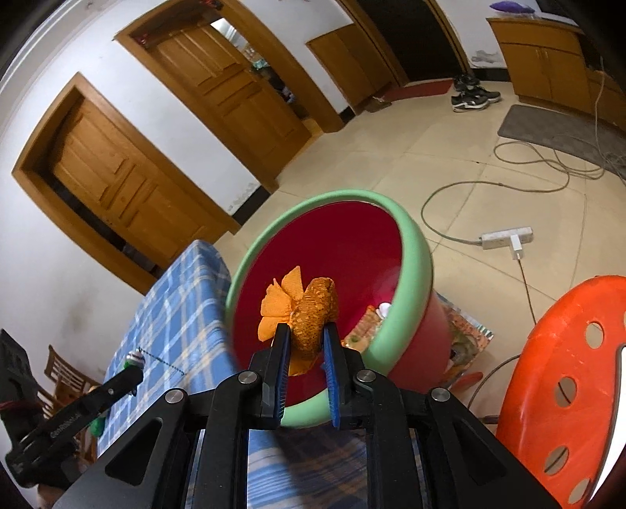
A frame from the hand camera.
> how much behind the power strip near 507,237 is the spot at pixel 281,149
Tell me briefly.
Estimated 1.59 meters.
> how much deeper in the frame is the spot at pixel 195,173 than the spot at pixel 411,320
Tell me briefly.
The spot at pixel 195,173 is 1.44 meters farther back.
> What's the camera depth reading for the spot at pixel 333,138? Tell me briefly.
The spot at pixel 333,138 sits about 1.94 meters away.
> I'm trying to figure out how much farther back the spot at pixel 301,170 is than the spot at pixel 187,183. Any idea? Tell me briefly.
0.28 meters farther.
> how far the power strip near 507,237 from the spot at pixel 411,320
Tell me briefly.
0.70 meters
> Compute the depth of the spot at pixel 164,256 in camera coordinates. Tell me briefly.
Close to 2.03 meters.
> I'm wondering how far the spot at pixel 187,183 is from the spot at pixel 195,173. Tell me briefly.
0.10 meters or so.
